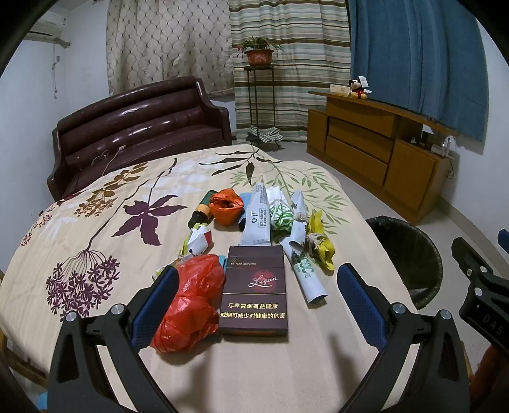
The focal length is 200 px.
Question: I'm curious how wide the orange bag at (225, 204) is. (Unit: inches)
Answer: 1.6 inches

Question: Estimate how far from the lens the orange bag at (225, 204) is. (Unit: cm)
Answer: 24.8 centimeters

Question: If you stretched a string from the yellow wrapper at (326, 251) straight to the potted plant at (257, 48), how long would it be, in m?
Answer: 2.060 meters

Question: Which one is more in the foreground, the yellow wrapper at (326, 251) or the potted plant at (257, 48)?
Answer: the yellow wrapper

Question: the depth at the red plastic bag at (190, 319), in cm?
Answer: 12.0 centimeters

